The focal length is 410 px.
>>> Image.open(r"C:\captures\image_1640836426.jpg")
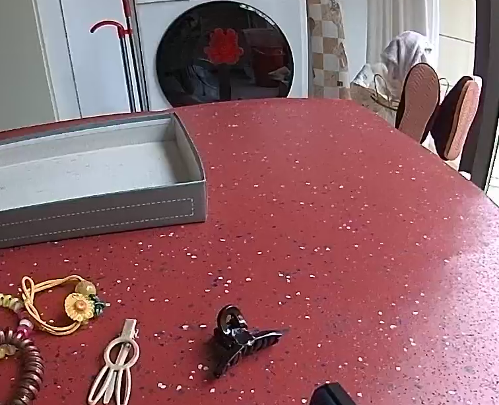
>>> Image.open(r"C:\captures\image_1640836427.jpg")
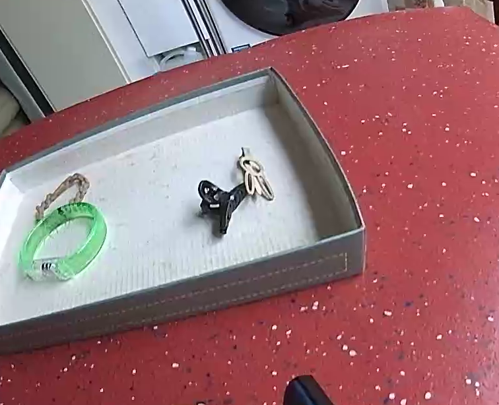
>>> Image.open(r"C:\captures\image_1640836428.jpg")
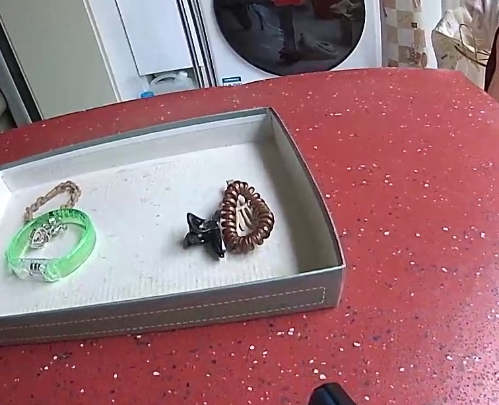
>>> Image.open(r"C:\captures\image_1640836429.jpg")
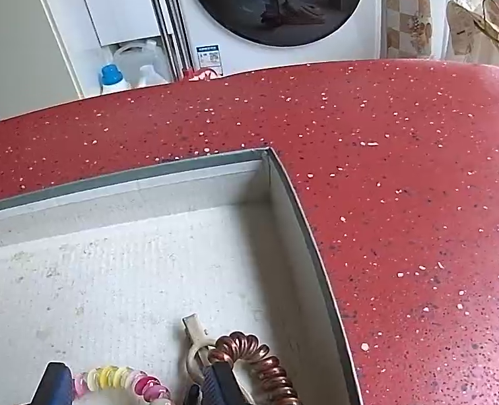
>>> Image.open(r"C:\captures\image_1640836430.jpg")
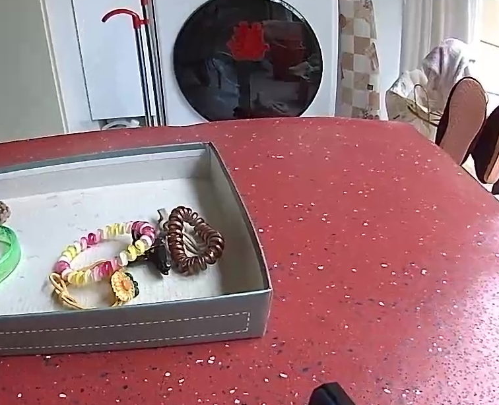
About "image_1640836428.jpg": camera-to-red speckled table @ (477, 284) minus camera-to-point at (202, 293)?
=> 3.2 centimeters
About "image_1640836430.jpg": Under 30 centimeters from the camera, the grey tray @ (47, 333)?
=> yes
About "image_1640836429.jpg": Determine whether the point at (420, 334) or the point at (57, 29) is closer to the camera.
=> the point at (420, 334)
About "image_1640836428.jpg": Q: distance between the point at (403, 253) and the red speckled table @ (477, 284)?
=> 6.0 centimeters
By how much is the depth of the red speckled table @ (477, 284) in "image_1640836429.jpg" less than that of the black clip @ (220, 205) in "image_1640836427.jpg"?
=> 7.4 centimeters
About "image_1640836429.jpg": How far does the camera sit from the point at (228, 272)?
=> 19.7 centimeters
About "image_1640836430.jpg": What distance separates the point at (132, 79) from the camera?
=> 131.1 centimeters
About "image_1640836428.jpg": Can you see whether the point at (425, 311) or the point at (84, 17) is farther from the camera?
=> the point at (84, 17)
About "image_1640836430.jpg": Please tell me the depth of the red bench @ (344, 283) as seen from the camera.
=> 27.1 centimeters
